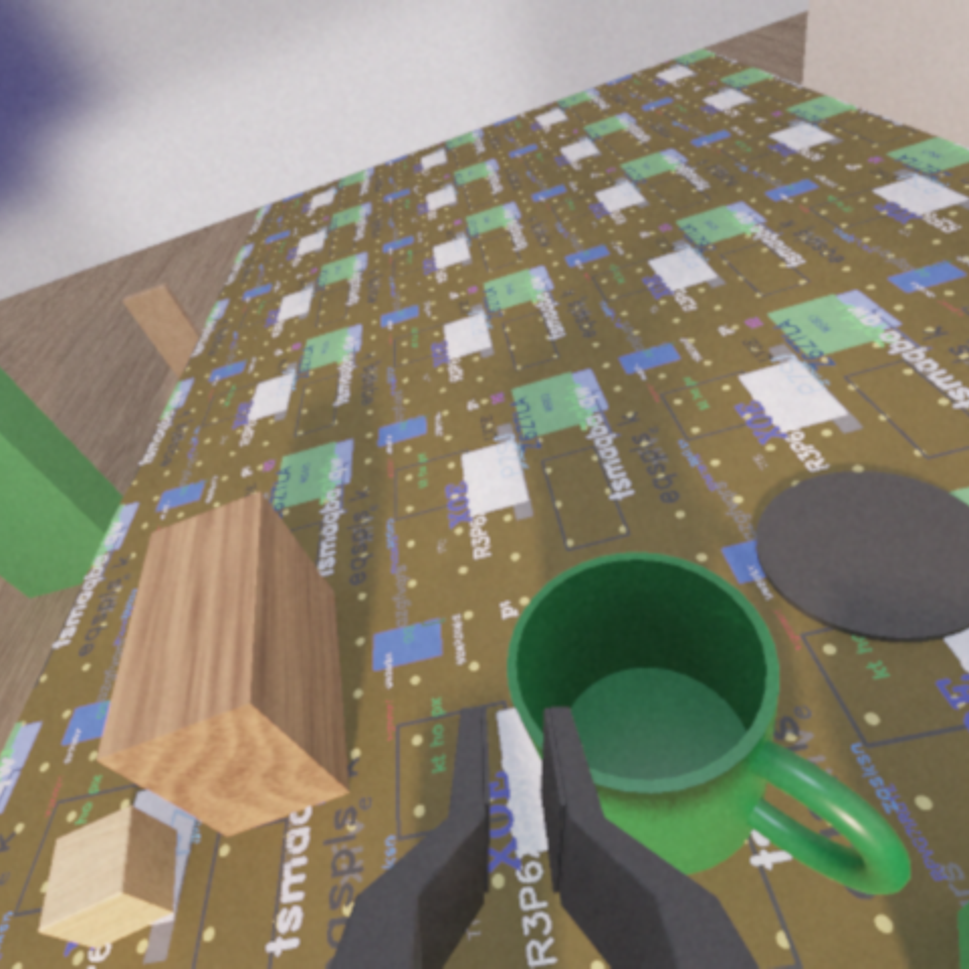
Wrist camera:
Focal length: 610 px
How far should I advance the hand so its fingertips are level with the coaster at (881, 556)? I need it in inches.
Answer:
5.0 inches
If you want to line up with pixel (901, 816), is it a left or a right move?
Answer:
Right
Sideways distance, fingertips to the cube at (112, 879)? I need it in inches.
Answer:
Left 5.4 inches
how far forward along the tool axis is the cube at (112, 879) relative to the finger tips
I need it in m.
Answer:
0.050 metres
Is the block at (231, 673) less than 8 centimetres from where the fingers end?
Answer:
Nope
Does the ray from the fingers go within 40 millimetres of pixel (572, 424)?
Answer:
Nope
